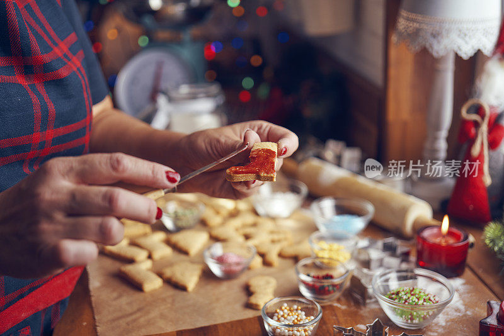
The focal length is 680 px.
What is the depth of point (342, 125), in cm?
141.0
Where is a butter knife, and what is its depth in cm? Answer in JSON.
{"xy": [206, 168], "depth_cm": 66.2}
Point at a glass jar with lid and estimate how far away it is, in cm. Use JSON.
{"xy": [194, 107], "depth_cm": 119.0}
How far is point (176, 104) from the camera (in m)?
1.197
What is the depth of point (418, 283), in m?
0.737
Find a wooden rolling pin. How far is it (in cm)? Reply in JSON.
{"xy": [370, 190], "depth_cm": 91.0}
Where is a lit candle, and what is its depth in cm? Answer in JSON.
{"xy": [442, 248], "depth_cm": 76.3}
